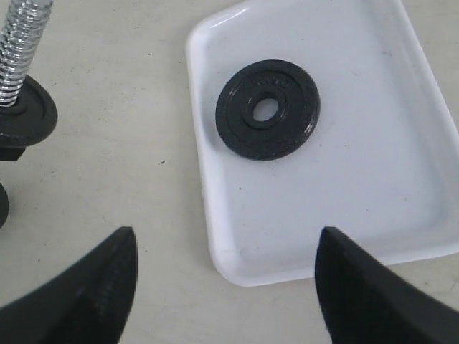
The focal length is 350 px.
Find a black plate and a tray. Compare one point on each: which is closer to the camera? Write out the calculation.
Black plate: at (267, 109), depth ≈ 31.8 cm
Tray: at (373, 216), depth ≈ 26.1 cm
Compare the depths: 26.1 < 31.8
Answer: tray
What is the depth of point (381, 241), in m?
0.253
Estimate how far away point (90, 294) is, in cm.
8.3
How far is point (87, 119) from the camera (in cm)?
39.8
